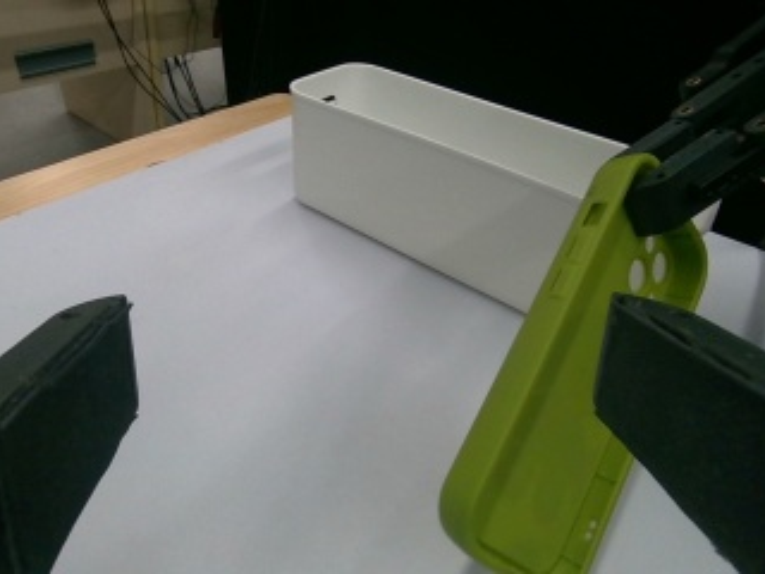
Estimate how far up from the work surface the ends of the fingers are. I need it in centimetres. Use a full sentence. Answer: To bring its tips level with the work surface, the hand must descend 14.8 cm.
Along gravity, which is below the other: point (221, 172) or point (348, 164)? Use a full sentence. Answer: The one that's lower is point (221, 172).
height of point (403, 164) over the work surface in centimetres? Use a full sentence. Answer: Relative to the work surface, the height of point (403, 164) is 7.3 cm.
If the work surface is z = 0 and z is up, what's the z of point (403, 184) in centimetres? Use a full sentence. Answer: Point (403, 184) is 5.9 cm above the work surface.
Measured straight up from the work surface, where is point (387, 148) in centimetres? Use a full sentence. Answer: Point (387, 148) is 8.0 cm above the work surface.
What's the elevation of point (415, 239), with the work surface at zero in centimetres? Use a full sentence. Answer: Point (415, 239) is 2.1 cm above the work surface.
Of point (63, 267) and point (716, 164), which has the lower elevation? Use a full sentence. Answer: Of point (63, 267) and point (716, 164), point (63, 267) is lower.
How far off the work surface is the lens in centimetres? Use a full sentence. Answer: The camera is 22.7 cm above the work surface.
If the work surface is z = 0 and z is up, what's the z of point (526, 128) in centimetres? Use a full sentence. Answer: Point (526, 128) is 8.6 cm above the work surface.
